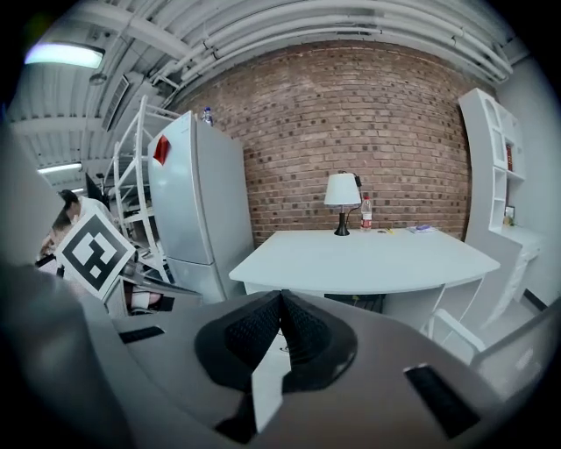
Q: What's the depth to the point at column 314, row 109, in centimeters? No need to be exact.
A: 81 centimeters
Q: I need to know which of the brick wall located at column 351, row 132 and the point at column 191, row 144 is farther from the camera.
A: the brick wall located at column 351, row 132
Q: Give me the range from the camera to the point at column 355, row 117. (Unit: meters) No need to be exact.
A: 0.74 meters
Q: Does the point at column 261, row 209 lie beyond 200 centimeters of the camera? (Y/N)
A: N
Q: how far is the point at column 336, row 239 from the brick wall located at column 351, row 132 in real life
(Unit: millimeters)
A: 792 millimeters
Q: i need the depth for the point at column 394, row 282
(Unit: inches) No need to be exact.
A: 12 inches
